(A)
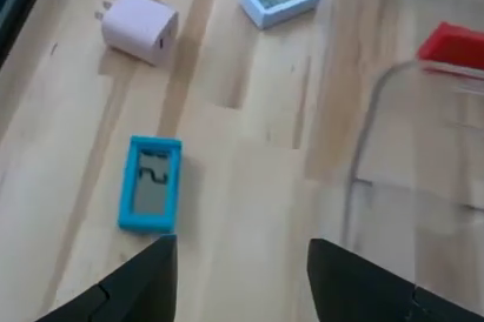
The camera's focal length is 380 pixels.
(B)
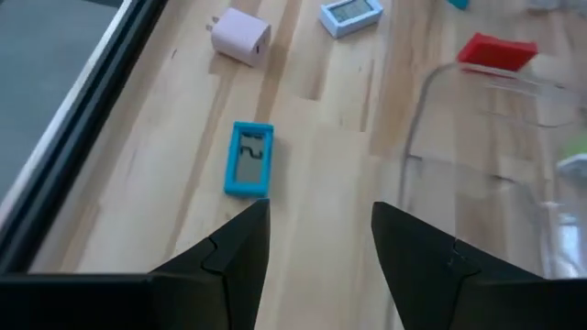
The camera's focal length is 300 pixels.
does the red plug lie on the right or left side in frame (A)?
right
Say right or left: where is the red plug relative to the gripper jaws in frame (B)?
right
